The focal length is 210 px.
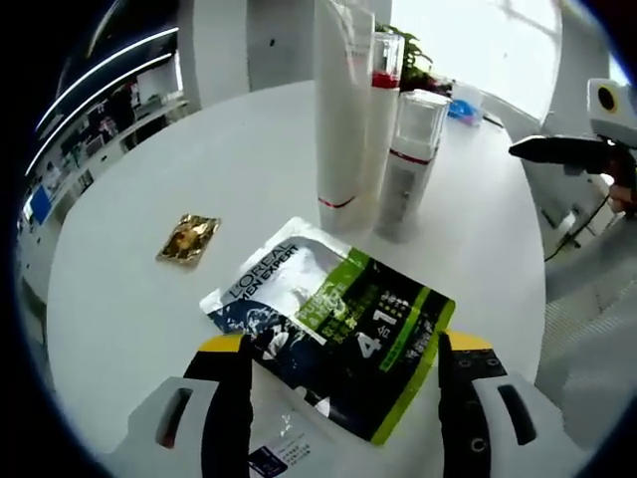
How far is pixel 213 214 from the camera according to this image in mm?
198

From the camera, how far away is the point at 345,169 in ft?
0.446

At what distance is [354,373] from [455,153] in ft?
1.295

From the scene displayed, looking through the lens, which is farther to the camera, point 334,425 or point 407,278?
point 407,278

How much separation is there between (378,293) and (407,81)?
0.946 m

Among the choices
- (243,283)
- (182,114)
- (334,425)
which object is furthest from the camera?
(182,114)

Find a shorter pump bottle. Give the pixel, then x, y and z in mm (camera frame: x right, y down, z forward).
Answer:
(408, 164), at (44, -51, 120)

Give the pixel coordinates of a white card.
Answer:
(284,448)

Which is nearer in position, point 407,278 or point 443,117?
point 443,117

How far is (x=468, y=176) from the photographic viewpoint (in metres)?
0.274

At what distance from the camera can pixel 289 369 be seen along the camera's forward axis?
109 mm

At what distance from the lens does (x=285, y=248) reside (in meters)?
0.170

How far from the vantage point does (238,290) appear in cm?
14.2

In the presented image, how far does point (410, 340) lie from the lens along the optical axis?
12.3 cm

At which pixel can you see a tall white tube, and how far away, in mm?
(337, 110), 102 mm

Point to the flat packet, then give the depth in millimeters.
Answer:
[328, 324], 129 millimeters

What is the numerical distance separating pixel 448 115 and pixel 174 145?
2.734 feet

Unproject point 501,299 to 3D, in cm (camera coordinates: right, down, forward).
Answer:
(14.7, 4.9, 14.4)

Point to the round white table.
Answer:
(129,289)

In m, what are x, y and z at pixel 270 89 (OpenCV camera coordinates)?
(-0.333, -0.763, 0.781)

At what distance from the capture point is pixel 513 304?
0.140m

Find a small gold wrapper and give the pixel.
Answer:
[187, 237]

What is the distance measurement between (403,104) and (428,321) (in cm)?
14.2
